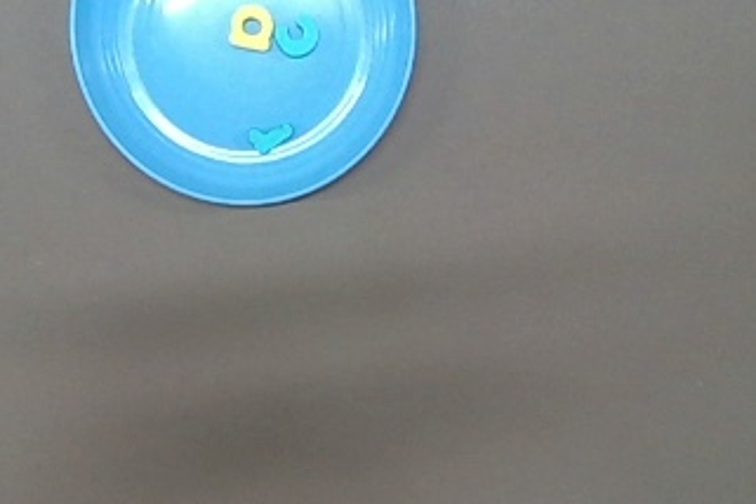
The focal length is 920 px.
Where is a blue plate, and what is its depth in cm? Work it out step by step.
Position in the image: (246, 1)
Opposite edges: (71, 27), (415, 27)
Apparent size = 415 − 71 = 344 px
Actual size ≈ 19.8 cm
Distance from the camera = focal length × actual size / apparent size = 920 × 19.8 / 344 = 53.0 cm
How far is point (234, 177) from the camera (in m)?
0.55
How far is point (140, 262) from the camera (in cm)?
57.0
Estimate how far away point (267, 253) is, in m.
0.57
